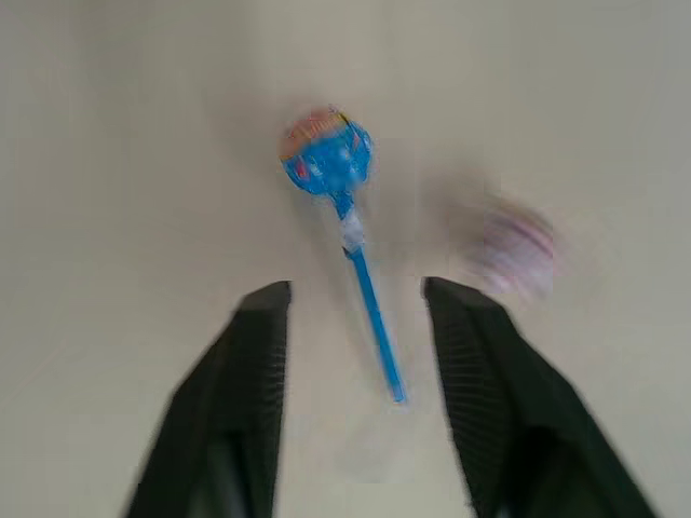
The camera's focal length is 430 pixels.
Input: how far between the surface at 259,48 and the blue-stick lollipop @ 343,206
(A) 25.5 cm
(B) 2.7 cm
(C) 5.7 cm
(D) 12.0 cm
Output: (C)
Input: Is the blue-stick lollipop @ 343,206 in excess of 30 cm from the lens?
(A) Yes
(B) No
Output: (B)
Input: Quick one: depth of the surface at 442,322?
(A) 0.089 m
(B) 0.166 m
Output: (A)
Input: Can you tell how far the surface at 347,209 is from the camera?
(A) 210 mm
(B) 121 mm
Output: (B)
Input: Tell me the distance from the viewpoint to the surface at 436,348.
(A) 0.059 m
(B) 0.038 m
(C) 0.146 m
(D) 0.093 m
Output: (D)
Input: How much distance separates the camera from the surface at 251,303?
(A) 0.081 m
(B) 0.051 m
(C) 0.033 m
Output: (A)
